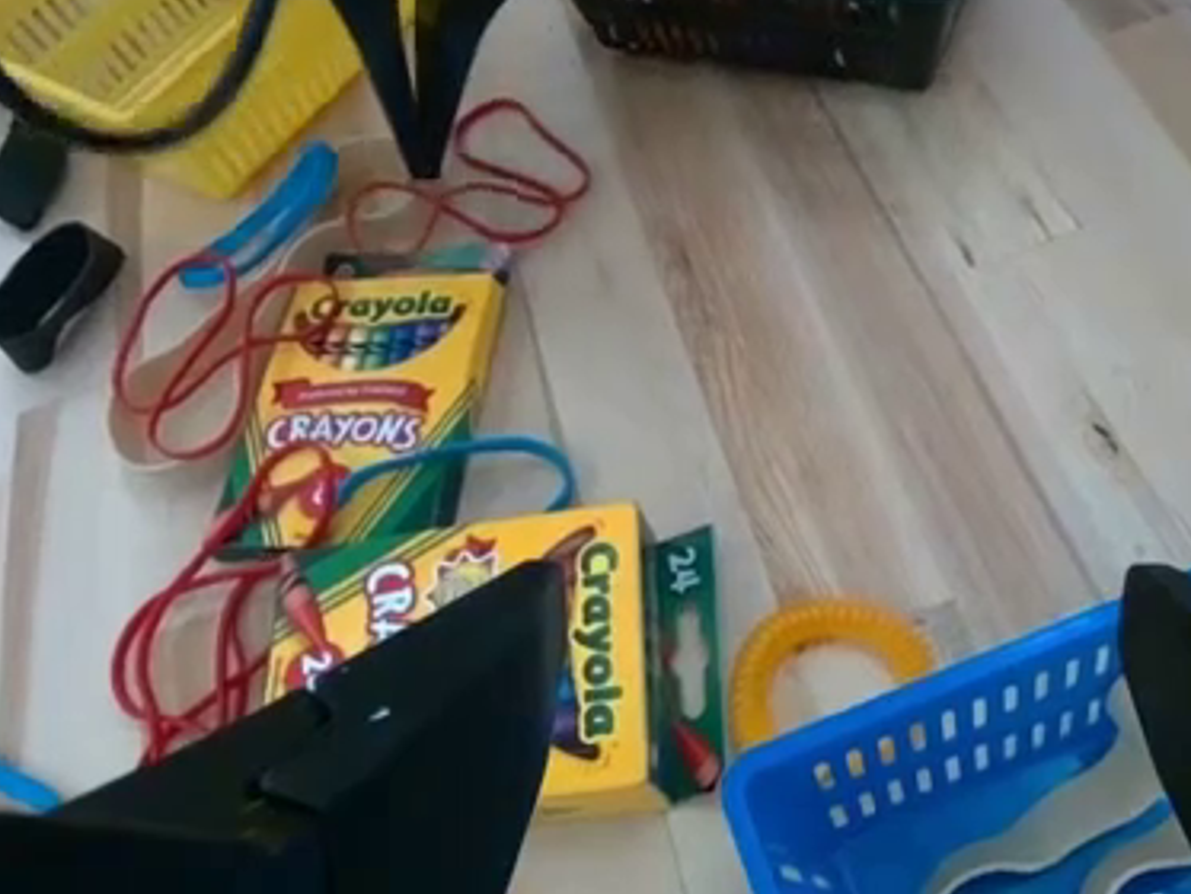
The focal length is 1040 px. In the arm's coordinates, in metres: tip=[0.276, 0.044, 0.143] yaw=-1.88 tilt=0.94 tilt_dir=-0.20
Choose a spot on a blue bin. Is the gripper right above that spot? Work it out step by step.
Blue bin: at (908, 777)
Spot straight below the gripper: (894, 871)
Gap right in the image: about 0.004 m
Gap up in the image: about 0.016 m
Image right, in the arm's axes = (cos(yaw), sin(yaw)) = (cos(-1.88), sin(-1.88)) = (-0.304, -0.953)
Image up, in the arm's axes = (-sin(yaw), cos(yaw)) = (0.953, -0.304)
Move = gap right * image right + gap up * image up = 0.004 * (-0.304, -0.953) + 0.016 * (0.953, -0.304) = (0.014, -0.009) m
New position = tip + move = (0.276, 0.044) + (0.014, -0.009) = (0.290, 0.035) m
Length of the move = sqrt(0.014^2 + (-0.009)^2) = 0.017 m
Lined up (within 0.02 m)? 0.017 < 0.02, so yes
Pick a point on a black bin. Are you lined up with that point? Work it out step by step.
Black bin: at (678, 7)
Spot straight below the gripper: (894, 871)
Gap right in the image: about -0.057 m
Gap up in the image: about 0.289 m
Image right, in the arm's axes = (cos(yaw), sin(yaw)) = (cos(-1.88), sin(-1.88)) = (-0.304, -0.953)
Image up, in the arm's axes = (-sin(yaw), cos(yaw)) = (0.953, -0.304)
Move = gap right * image right + gap up * image up = -0.057 * (-0.304, -0.953) + 0.289 * (0.953, -0.304) = (0.293, -0.034) m
New position = tip + move = (0.276, 0.044) + (0.293, -0.034) = (0.569, 0.010) m
Length of the move = sqrt(0.293^2 + (-0.034)^2) = 0.295 m
Lined up (within 0.02 m)? 0.295 >= 0.02, so no
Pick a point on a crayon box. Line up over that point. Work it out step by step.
Crayon box: at (368, 391)
Spot straight below the gripper: (894, 871)
Gap right in the image: about -0.153 m
Gap up in the image: about 0.141 m
Image right, in the arm's axes = (cos(yaw), sin(yaw)) = (cos(-1.88), sin(-1.88)) = (-0.304, -0.953)
Image up, in the arm's axes = (-sin(yaw), cos(yaw)) = (0.953, -0.304)
Move = gap right * image right + gap up * image up = -0.153 * (-0.304, -0.953) + 0.141 * (0.953, -0.304) = (0.181, 0.103) m
New position = tip + move = (0.276, 0.044) + (0.181, 0.103) = (0.457, 0.147) m
Length of the move = sqrt(0.181^2 + 0.103^2) = 0.208 m
Lined up before the move (within 0.02 m)? 0.208 >= 0.02, so no
